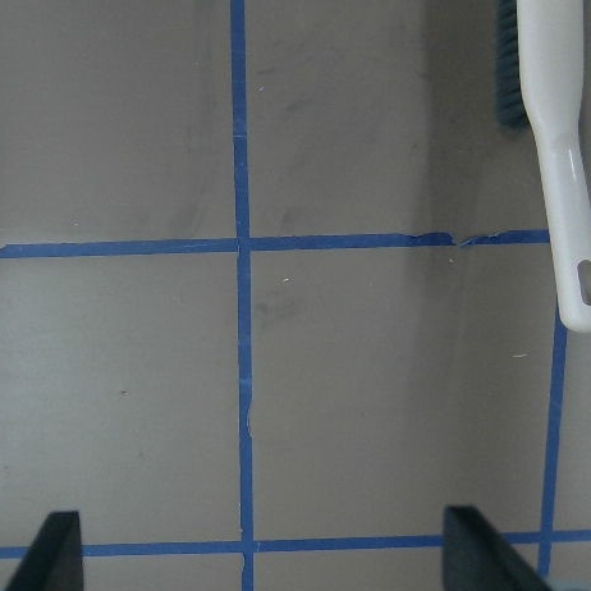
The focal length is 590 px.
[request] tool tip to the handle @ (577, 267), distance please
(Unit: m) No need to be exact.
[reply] 0.30 m
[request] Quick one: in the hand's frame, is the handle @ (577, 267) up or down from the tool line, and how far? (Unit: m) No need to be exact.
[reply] up 0.06 m
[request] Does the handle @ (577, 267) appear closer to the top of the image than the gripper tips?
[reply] yes
